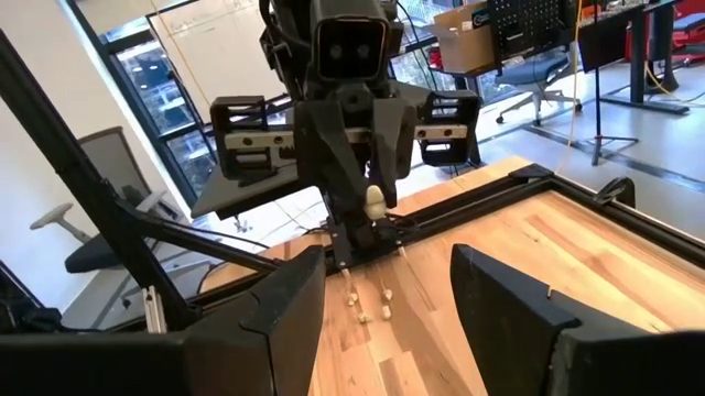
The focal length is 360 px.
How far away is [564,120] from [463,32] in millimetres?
1502

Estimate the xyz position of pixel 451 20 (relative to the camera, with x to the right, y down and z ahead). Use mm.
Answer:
(560, -1082, 2161)

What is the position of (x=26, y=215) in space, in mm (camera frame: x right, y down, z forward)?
(-2290, 121, 2427)

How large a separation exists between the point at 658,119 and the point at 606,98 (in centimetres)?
67.5

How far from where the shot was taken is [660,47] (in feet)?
9.297

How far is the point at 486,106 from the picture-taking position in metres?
3.587

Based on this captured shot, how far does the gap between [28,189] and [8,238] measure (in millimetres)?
378

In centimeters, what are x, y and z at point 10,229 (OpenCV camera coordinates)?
(-228.1, 20.9, 230.6)

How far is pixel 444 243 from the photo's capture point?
624 millimetres

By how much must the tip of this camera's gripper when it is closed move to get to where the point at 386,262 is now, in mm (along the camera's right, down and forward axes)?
(37, 96, 519)

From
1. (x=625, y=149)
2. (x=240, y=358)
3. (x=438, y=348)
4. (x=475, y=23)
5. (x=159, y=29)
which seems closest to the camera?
(x=240, y=358)

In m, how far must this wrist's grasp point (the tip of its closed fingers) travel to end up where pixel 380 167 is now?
0.093

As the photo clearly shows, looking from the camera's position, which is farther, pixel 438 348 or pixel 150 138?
pixel 150 138

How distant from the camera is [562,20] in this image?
207.1 centimetres

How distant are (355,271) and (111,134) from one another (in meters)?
2.124

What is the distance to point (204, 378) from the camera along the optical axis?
39 mm

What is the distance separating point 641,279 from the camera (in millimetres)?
437

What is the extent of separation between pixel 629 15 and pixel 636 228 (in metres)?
2.523

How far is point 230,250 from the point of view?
1.998 feet

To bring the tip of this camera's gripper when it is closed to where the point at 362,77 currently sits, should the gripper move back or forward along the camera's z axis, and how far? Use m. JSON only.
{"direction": "forward", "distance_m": 0.142}

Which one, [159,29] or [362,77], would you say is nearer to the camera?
[362,77]

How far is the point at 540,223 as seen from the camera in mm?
591

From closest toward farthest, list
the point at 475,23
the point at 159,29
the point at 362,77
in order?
the point at 362,77 → the point at 475,23 → the point at 159,29

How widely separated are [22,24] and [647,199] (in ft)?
13.648

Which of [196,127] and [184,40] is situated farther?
[196,127]

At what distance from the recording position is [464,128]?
268 millimetres

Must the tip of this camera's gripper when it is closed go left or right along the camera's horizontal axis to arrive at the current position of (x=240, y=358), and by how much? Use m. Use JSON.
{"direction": "left", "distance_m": 0.027}
